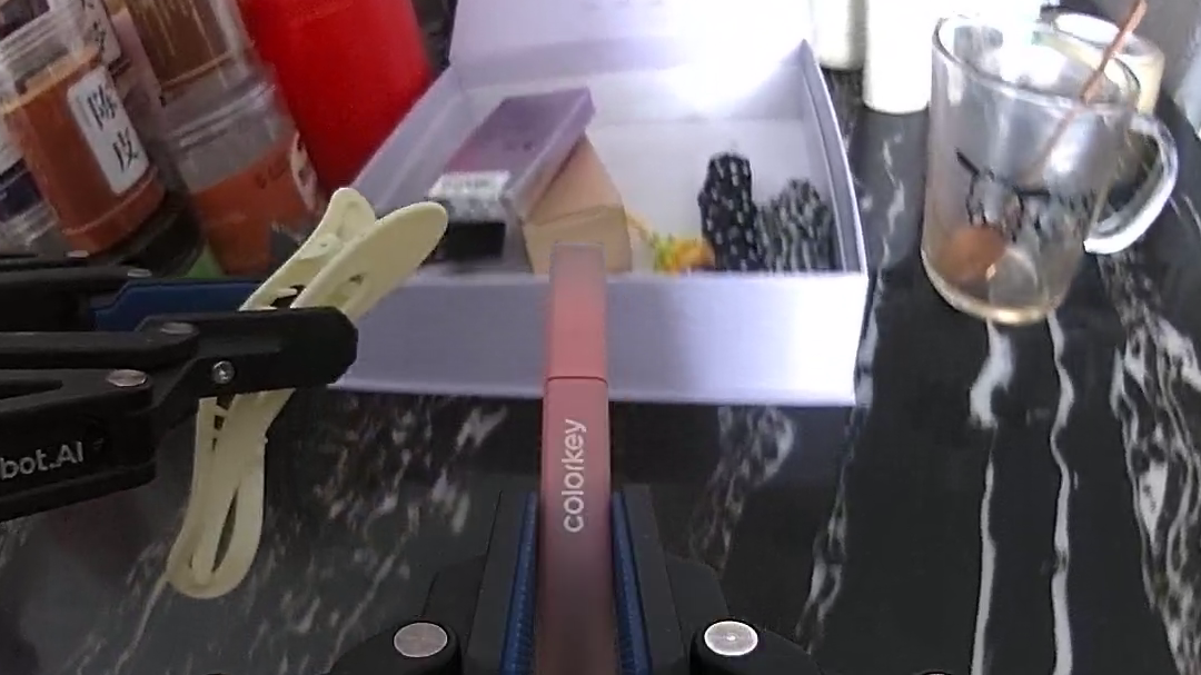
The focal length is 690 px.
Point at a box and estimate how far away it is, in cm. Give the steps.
Location: (578, 210)
Edges: (534, 207), (624, 207)
Size in the image = 624 - 534 = 90 px
Physical size ~ 3.9 cm
Depth = focal length * physical size / size in the image = 690 * 3.9 / 90 = 29.9 cm
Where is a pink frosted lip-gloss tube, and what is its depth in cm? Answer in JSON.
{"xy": [573, 636], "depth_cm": 10.4}
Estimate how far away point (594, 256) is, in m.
0.16
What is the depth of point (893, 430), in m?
0.23
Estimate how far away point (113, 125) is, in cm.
26.1
